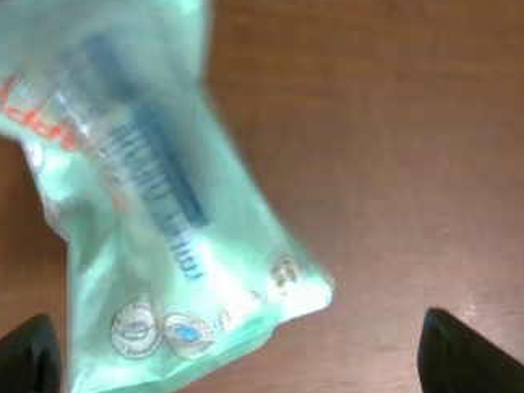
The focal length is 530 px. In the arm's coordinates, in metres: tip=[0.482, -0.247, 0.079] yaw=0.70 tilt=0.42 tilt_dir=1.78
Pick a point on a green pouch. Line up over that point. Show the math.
Green pouch: at (64, 57)
Where the gripper would land: (211, 283)
Offset right in the picture ≈ -0.034 m
Offset up in the picture ≈ 0.054 m
Picture right, in the arm's axes = (cos(yaw), sin(yaw)) = (cos(0.70), sin(0.70)) = (0.765, 0.644)
Picture up, in the arm's axes = (-sin(yaw), cos(yaw)) = (-0.644, 0.765)
Move = offset right * picture right + offset up * picture up = -0.034 * (0.765, 0.644) + 0.054 * (-0.644, 0.765) = (-0.061, 0.019) m
Goal = tip + move = (0.482, -0.247) + (-0.061, 0.019) = (0.421, -0.228) m
Distance to move = sqrt((-0.061)^2 + 0.019^2) = 0.064 m
Lined up before the move (within 0.02 m)? 0.064 >= 0.02, so no
